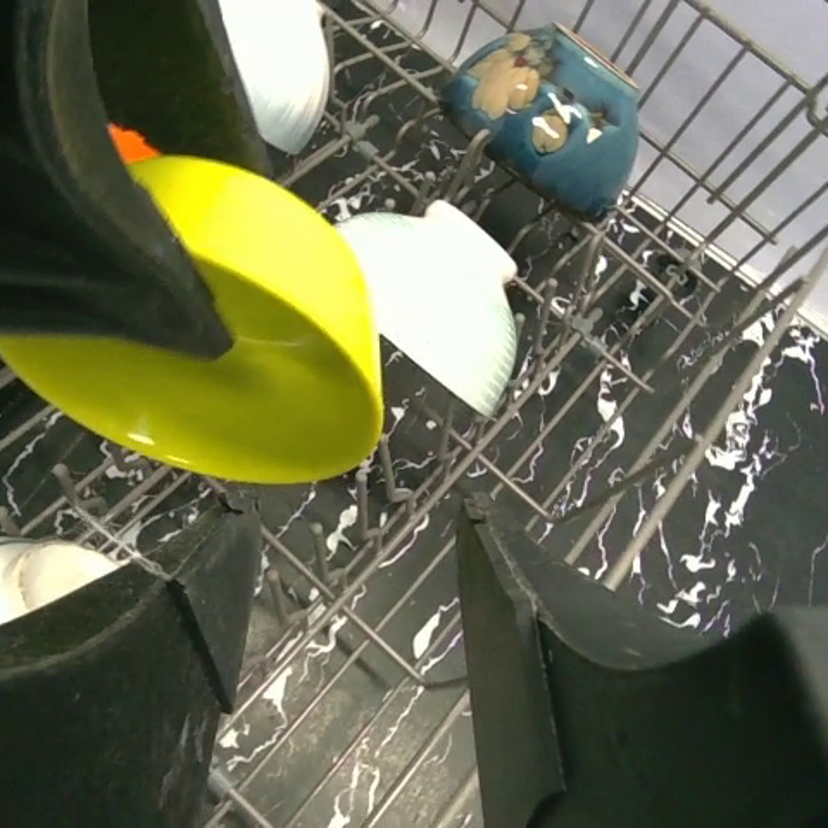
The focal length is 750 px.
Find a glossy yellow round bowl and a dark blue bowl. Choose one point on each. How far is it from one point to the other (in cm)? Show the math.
Glossy yellow round bowl: at (261, 414), depth ~ 25.0 cm
Dark blue bowl: at (535, 90), depth ~ 38.3 cm
Difference across the image ~ 20.5 cm
Depth difference = 38.3 - 25.0 = 13.3 cm
Distance = sqrt(difference across the image**2 + depth difference**2) = sqrt(20.5**2 + 13.3**2) = 24.4 cm
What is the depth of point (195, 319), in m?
0.171
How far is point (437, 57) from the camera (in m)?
0.558
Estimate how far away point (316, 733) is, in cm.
36.1
